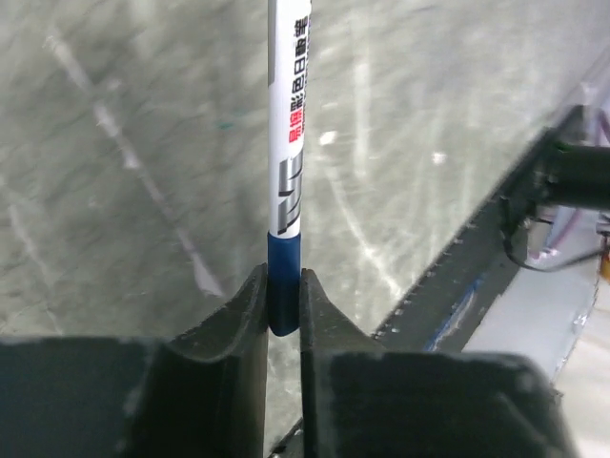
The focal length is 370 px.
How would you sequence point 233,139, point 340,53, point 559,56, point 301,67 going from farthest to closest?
point 559,56 → point 340,53 → point 233,139 → point 301,67

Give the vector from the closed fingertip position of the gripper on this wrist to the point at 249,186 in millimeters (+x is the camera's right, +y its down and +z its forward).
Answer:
(-17, -37, 10)

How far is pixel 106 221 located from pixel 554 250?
1.639 ft

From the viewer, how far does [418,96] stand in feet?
0.736

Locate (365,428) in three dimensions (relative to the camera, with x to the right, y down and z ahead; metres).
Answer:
(0.005, 0.016, 0.030)

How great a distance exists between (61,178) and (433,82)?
209 mm

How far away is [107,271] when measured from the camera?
128mm

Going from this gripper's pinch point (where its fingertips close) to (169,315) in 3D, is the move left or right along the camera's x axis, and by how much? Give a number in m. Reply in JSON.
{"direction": "left", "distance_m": 0.047}

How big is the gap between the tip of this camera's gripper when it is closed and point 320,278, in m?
0.055

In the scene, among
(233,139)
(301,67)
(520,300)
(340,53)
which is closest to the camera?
(301,67)

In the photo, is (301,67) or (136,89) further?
(136,89)

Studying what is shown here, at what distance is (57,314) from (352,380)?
12.4 centimetres

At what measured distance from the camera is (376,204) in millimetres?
219

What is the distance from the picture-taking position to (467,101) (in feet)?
0.866

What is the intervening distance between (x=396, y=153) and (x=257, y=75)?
104mm

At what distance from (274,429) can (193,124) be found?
0.538 feet

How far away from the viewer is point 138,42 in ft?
0.392

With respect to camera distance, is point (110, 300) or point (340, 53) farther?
point (340, 53)

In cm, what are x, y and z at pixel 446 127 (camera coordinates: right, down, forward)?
(9.7, -7.1, 25.2)

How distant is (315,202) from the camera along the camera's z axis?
0.613ft

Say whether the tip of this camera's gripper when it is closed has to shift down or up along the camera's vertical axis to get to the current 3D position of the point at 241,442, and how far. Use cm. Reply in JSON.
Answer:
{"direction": "down", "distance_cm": 2.5}

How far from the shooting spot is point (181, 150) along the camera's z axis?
0.137m

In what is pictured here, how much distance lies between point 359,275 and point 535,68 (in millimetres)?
266

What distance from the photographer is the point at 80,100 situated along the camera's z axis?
0.369 feet

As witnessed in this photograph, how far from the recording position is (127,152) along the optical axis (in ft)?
0.409

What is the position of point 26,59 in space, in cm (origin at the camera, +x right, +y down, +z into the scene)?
(-7.7, -4.8, 10.2)

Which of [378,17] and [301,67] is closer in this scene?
[301,67]
